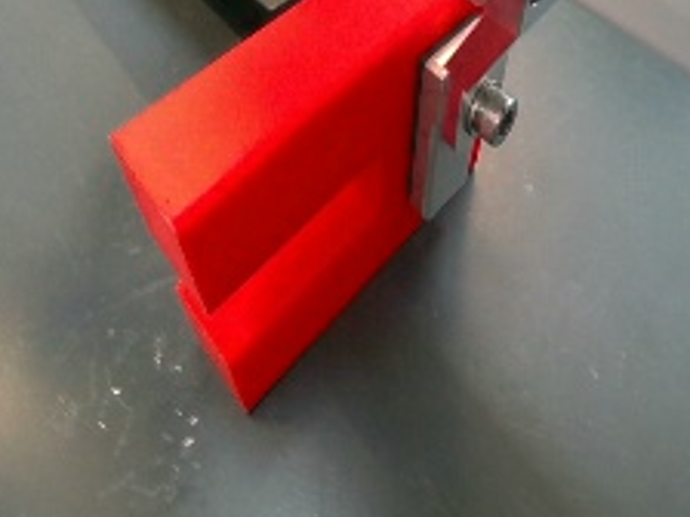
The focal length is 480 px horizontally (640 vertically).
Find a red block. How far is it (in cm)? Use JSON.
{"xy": [272, 183], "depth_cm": 9.5}
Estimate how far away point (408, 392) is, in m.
0.134
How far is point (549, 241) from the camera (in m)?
0.158
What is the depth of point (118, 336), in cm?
14.2
